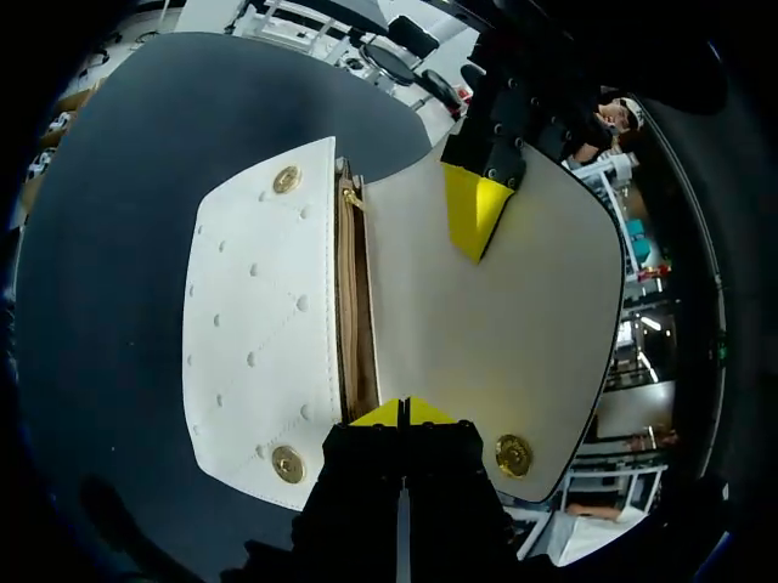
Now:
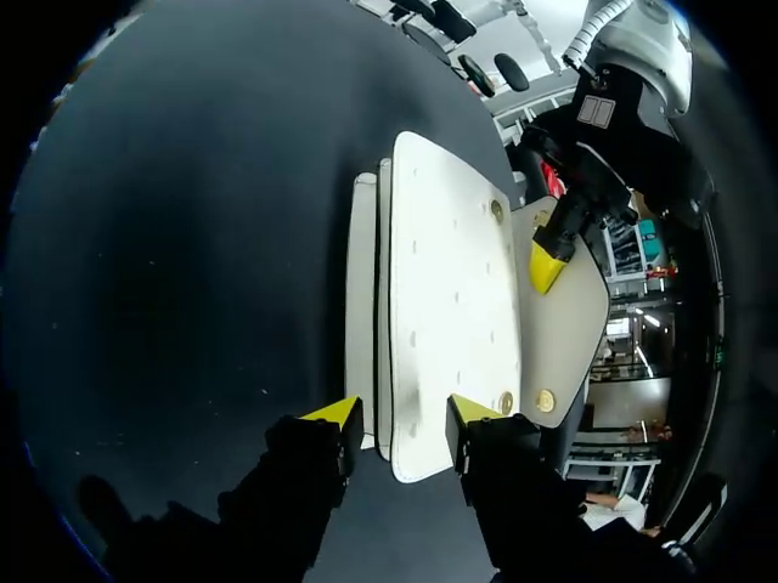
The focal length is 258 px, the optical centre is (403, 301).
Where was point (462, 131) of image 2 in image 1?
[361, 140]
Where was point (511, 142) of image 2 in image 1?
hidden
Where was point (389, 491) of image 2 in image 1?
hidden
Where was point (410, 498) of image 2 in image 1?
hidden
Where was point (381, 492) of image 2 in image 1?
hidden
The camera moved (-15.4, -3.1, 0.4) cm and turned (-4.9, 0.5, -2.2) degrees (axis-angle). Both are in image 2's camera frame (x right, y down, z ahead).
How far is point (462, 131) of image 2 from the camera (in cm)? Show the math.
In image 1: (361, 140)
Lens distortion: too large to triangulate
Estimated depth ≈ 33.0 cm
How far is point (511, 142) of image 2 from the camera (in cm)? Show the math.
In image 1: hidden, so can't triangulate
Estimated depth ≈ 93.4 cm
